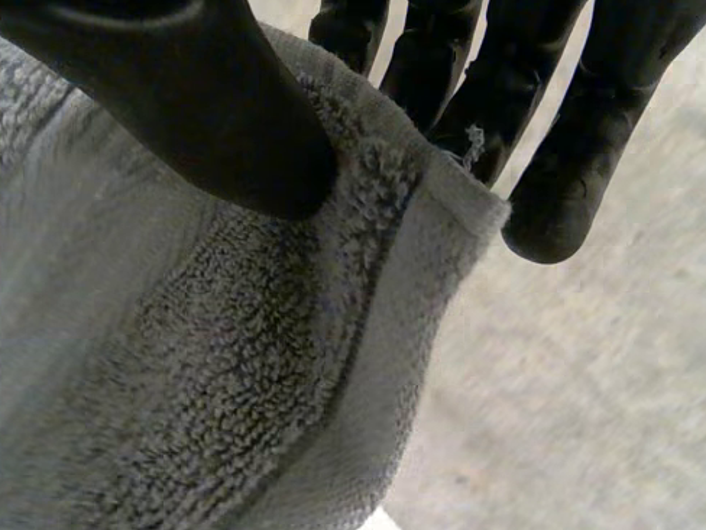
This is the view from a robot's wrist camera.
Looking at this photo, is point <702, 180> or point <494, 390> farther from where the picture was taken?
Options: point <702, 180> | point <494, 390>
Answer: point <494, 390>
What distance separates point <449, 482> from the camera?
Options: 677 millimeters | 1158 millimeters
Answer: 677 millimeters
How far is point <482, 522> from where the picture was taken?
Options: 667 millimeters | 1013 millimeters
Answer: 667 millimeters
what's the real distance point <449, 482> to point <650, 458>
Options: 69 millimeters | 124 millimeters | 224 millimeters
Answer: 224 millimeters
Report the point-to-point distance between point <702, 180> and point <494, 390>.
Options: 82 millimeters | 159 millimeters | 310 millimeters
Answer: 310 millimeters
